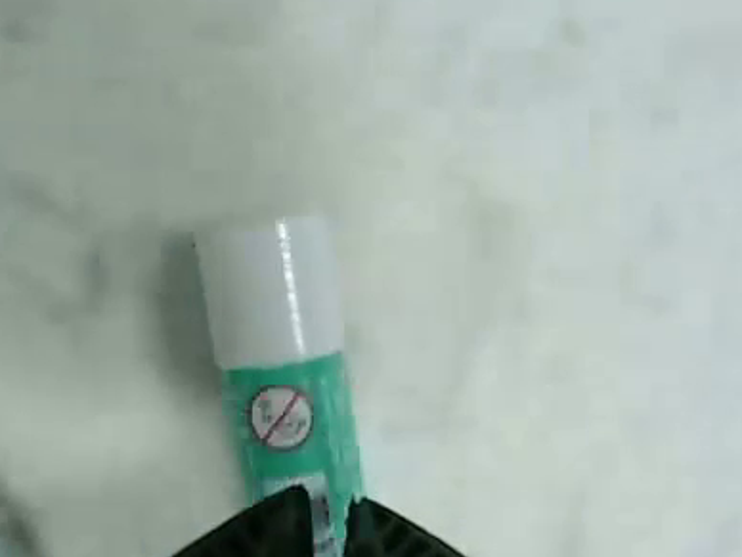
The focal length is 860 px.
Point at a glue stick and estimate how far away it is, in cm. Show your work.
Position in the image: (270, 270)
Edge pixels: (247, 482), (360, 463)
Span in the image = sqrt((360 - 247)^2 + (482 - 463)^2) = 115 px
True span ≈ 2.0 cm
Distance = focal length * true span / span in the image = 860 * 2.0 / 115 = 15.0 cm
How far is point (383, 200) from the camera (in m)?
0.150
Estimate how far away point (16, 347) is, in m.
0.153
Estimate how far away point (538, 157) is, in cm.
14.9
